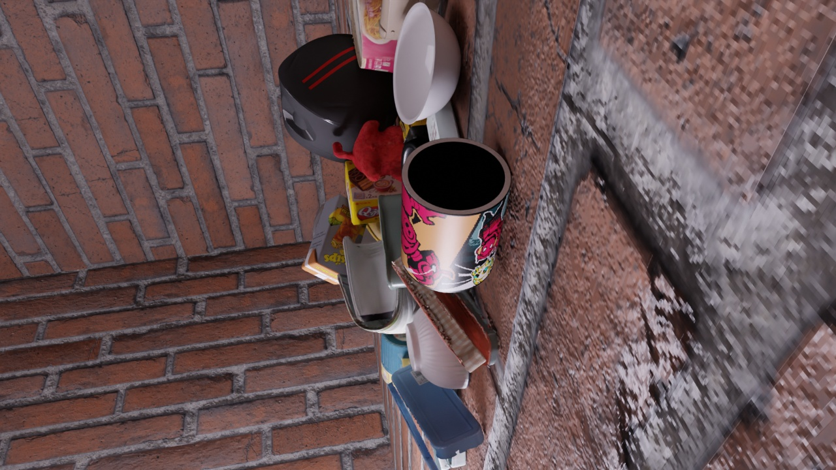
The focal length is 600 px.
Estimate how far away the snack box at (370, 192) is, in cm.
91.7
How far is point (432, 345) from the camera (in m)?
0.71
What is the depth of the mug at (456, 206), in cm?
49.4
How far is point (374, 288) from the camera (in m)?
0.85
